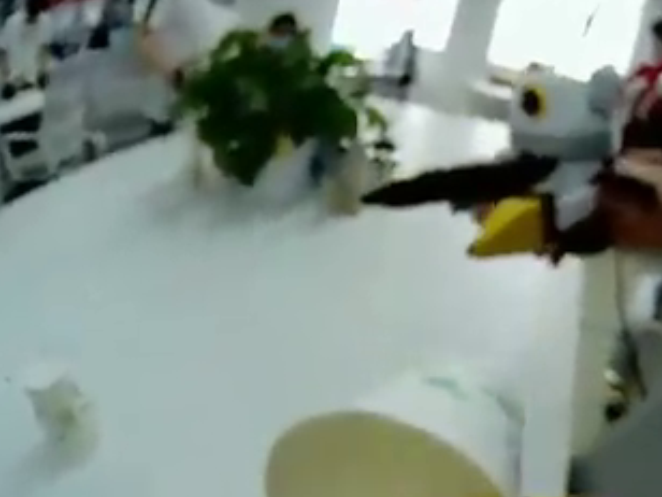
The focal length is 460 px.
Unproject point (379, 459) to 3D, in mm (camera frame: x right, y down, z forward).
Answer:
(9, 47, 95)

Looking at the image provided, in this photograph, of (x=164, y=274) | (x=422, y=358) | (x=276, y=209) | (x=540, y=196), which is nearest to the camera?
(x=540, y=196)

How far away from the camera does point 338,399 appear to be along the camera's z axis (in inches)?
16.76

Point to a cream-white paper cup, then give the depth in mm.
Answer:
(396,474), 93 mm

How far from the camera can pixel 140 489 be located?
0.33 m

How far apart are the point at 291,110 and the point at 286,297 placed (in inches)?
12.49

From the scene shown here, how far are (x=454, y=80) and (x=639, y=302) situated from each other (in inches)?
178.33

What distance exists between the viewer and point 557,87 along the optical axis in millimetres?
278

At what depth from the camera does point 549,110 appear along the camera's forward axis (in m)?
0.28

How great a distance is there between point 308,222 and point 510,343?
0.41 metres

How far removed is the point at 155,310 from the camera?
0.55m

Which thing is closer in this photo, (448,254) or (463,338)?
(463,338)

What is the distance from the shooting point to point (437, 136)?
1431 mm

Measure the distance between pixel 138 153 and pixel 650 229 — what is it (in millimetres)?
1202

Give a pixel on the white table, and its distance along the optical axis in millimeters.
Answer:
[203, 310], 551 millimeters

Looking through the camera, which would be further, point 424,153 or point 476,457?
point 424,153

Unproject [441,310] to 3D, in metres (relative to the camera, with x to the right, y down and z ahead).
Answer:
(0.138, 0.078, 0.557)

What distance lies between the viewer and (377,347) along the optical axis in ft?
1.62

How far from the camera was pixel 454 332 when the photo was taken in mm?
518
